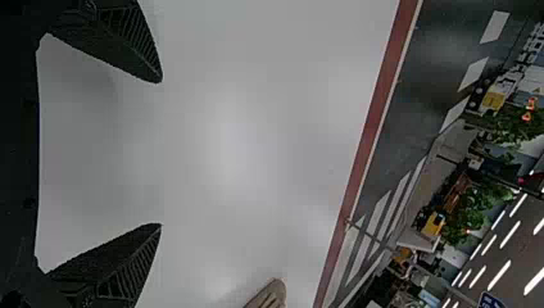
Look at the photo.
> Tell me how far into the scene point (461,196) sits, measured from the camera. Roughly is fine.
approx. 935 cm
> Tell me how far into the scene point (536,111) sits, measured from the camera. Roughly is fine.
approx. 729 cm
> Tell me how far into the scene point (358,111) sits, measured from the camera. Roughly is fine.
approx. 48 cm
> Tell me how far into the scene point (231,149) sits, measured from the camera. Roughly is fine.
approx. 29 cm
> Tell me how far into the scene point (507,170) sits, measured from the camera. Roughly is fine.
approx. 548 cm
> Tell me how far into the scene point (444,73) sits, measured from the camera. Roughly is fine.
approx. 409 cm
